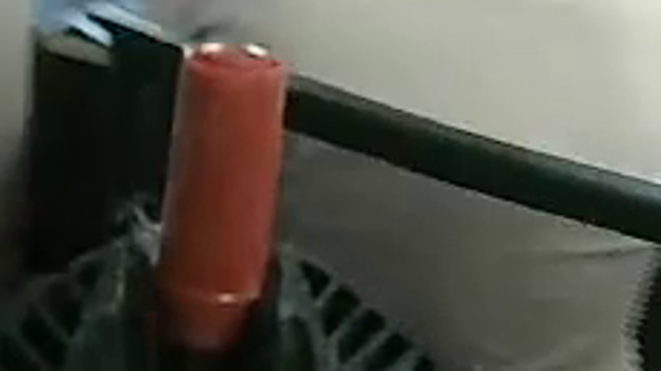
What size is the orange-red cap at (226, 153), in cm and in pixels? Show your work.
Actual size ≈ 3.1 cm
Endpoints: (204, 350), (238, 47)
Size in pixels = √((238 - 204)² + (350 - 47)²) = 305 px
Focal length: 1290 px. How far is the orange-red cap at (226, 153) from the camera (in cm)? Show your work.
Depth = focal length · actual size / size in pixels = 1290 · 3.1 / 305 = 13.1 cm
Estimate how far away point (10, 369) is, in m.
0.110
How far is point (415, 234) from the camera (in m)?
0.761
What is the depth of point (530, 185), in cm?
72.6
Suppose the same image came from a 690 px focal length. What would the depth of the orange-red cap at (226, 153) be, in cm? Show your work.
Depth = focal length · actual size / size in pixels = 690 · 3.1 / 305 = 7.0 cm
